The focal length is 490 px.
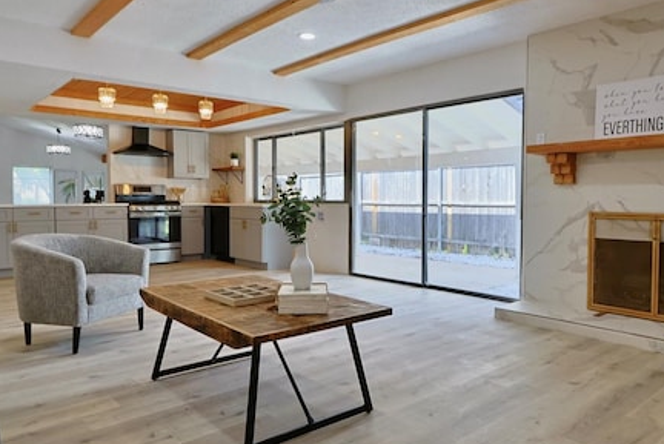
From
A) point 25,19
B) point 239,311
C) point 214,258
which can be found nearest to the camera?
point 239,311

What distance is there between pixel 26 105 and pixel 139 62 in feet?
7.46

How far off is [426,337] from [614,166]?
79.4 inches

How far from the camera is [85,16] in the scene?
3.70 metres

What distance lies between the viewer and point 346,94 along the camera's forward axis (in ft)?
20.7

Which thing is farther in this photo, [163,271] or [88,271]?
[163,271]

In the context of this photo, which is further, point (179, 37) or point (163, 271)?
point (163, 271)

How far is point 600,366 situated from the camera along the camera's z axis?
3.07 m

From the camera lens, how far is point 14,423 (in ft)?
7.82

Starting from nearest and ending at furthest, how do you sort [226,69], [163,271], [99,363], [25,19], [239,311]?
[239,311]
[99,363]
[25,19]
[226,69]
[163,271]

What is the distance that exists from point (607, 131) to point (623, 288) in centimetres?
125

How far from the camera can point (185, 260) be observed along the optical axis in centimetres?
817

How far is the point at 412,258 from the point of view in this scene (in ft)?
20.6

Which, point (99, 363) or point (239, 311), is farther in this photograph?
point (99, 363)

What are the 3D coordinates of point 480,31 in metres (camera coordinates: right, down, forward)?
(1.29, -1.65, 4.12)

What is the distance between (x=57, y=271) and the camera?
3270 mm

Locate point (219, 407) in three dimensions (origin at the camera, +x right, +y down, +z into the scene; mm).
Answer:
(-576, 948, 2532)

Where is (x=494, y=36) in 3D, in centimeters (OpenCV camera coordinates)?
(146, -167, 426)

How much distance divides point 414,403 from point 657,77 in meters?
2.98

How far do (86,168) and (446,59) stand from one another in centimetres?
967

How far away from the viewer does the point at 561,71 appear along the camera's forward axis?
4.06m

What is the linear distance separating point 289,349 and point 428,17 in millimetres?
2783

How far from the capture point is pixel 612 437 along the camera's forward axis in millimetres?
2199
